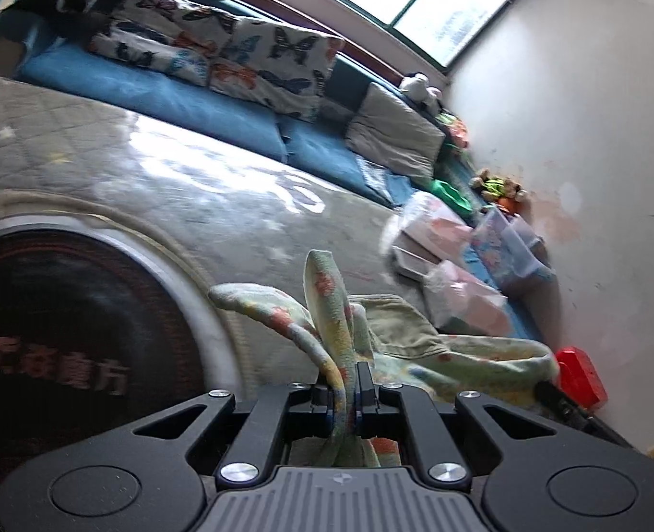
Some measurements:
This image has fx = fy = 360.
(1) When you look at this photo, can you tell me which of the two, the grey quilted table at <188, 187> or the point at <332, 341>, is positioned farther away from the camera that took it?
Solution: The grey quilted table at <188, 187>.
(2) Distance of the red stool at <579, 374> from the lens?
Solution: 1089 mm.
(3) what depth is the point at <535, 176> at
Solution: 1797 mm.
